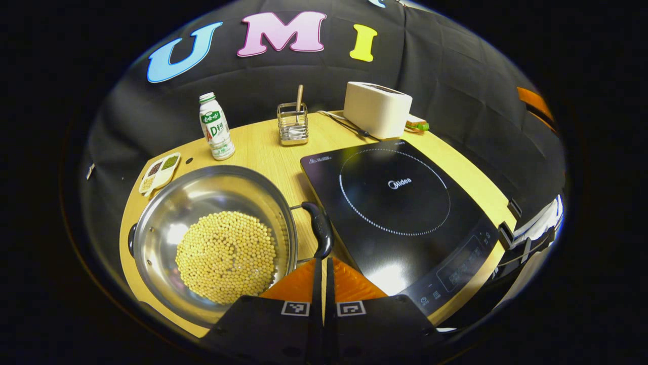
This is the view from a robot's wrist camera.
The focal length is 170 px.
The white toaster — depth?
Approx. 14.2 in

How far away does the milk bottle sit from the point where this was shot?
Approx. 11.7 in

Point to the black induction cooktop, then give the depth in inches.
column 395, row 203, 8.4 in

